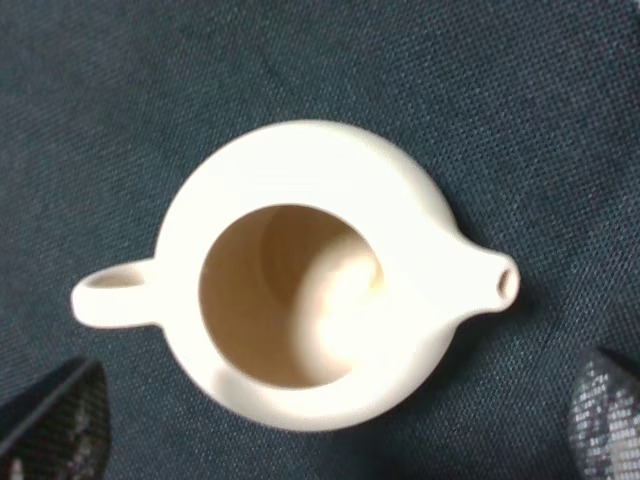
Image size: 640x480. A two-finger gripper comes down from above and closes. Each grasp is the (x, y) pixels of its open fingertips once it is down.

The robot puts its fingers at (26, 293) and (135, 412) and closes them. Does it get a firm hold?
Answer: No

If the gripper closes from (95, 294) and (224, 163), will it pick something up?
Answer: No

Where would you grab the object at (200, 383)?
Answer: [[171, 162], [287, 262]]

